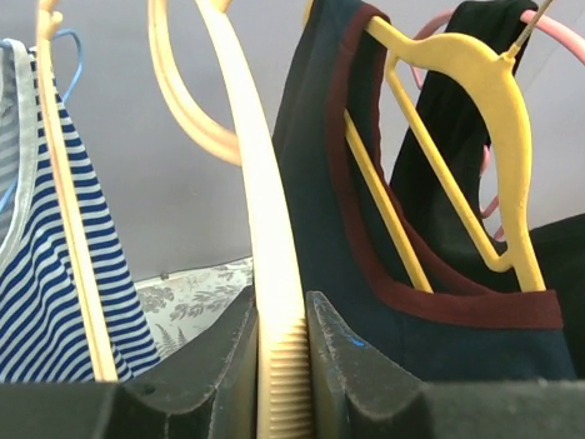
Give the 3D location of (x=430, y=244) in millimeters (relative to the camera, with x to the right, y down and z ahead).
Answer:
(91, 17, 322)

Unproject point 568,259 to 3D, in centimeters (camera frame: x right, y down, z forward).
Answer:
(13.5, 2.0, 23.8)

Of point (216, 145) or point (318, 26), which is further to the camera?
point (318, 26)

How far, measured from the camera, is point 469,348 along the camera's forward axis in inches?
10.00

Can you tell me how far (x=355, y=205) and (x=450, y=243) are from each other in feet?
0.224

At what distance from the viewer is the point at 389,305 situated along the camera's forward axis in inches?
12.08

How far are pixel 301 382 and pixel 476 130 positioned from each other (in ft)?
0.872

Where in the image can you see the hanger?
[269, 224]

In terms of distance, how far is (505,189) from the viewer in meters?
0.237

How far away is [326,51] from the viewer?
0.344 meters

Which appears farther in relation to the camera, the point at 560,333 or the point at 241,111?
the point at 560,333

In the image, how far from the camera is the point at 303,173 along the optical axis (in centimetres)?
36.6

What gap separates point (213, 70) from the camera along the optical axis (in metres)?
0.507

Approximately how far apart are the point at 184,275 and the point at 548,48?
0.622 metres

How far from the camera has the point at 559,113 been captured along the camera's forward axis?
2.424ft

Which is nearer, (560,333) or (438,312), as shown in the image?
(560,333)

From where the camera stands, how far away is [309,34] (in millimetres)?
368

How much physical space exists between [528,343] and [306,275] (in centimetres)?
15.8
